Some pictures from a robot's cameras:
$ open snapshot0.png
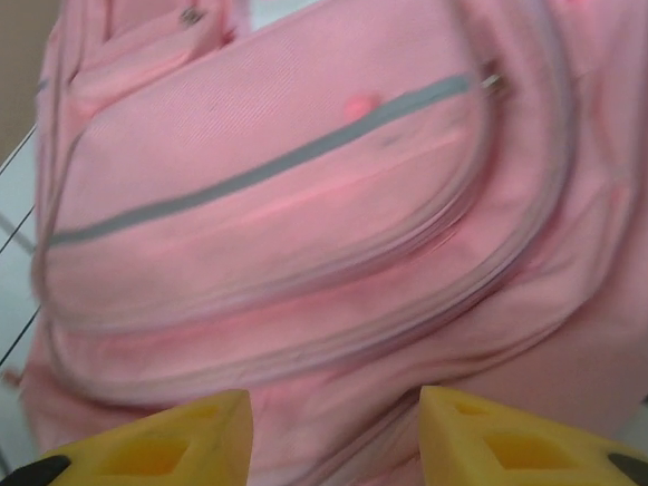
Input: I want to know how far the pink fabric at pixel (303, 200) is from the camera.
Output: That's 16.8cm.
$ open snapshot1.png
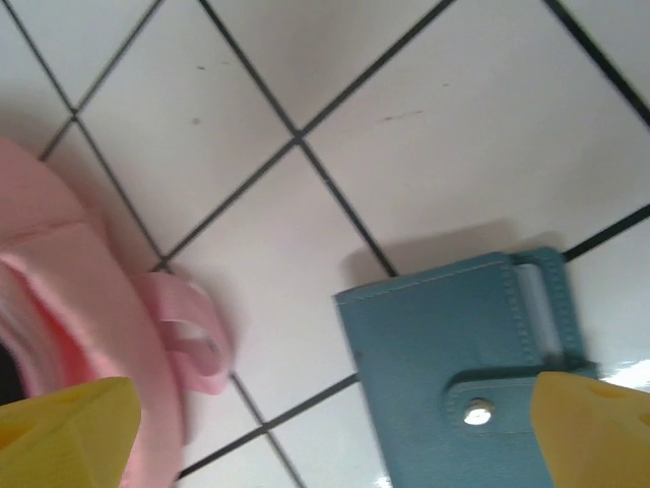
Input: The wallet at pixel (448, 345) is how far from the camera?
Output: The wallet at pixel (448, 345) sits about 14.3cm away.
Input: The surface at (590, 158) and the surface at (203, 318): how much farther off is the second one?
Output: Around 5.5cm deeper.
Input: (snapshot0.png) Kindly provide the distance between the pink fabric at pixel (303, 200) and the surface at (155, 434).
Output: Just about 10.9cm.
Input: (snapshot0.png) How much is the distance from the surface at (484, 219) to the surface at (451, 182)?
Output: ~1.7cm
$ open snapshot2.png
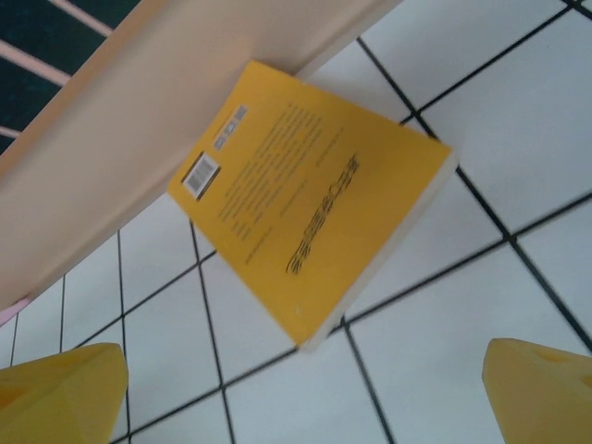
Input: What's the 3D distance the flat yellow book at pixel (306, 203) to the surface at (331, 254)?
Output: Around 4.1cm.
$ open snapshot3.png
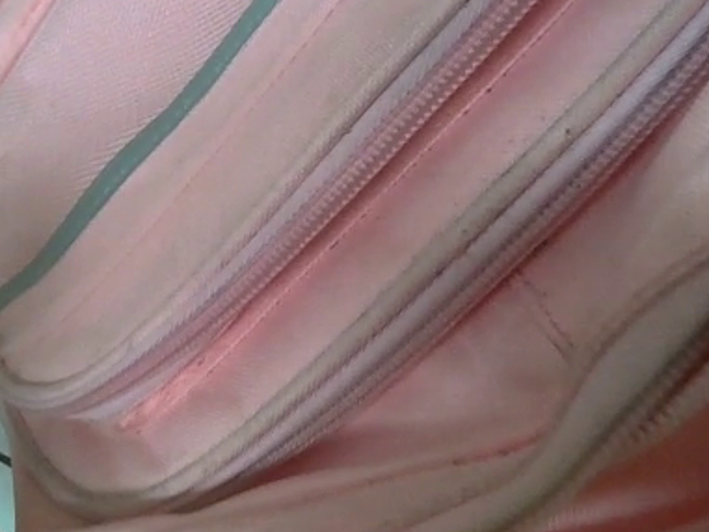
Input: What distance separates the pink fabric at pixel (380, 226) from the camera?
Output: Around 15.3cm.
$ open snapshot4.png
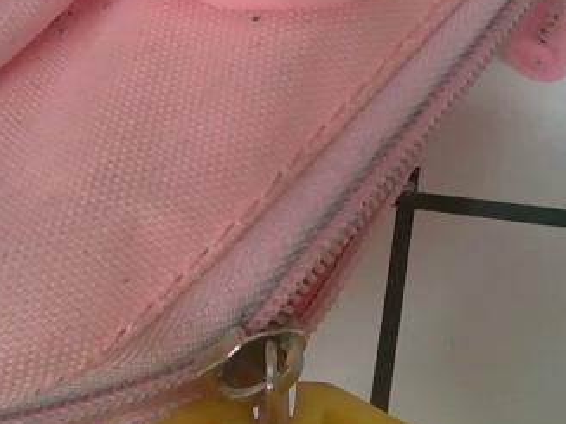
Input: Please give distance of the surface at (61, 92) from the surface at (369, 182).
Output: Best guess: 3.8cm.
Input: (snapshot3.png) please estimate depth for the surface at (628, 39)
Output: I'd say 13.0cm.
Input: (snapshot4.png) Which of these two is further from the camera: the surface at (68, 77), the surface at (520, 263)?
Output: The surface at (520, 263), I'd say.
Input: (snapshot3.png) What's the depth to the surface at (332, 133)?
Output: Roughly 15.1cm.
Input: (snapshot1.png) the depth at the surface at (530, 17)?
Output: About 13.7cm.
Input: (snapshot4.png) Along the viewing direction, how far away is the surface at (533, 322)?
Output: It's 14.4cm away.
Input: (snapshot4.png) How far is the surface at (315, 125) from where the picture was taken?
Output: Looks like 7.7cm.
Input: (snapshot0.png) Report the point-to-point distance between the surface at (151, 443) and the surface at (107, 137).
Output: Estimated: 21.7cm.
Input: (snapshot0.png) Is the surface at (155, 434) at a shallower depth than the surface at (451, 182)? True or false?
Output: True
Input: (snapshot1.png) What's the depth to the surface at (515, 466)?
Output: The depth is 14.0cm.
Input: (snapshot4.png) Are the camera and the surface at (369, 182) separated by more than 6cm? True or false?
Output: True
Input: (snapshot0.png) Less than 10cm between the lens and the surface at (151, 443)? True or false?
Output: True
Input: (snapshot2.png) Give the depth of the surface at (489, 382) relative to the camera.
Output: About 9.0cm from the camera.
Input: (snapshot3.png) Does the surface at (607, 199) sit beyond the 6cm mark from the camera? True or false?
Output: True
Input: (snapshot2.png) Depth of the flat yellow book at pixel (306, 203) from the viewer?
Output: That's 24.1cm.
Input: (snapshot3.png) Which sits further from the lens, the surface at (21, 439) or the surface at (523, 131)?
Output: The surface at (21, 439) is further away.
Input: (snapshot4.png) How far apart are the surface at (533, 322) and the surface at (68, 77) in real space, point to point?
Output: roughly 11.0cm
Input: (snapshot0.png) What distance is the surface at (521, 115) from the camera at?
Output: The depth is 15.6cm.
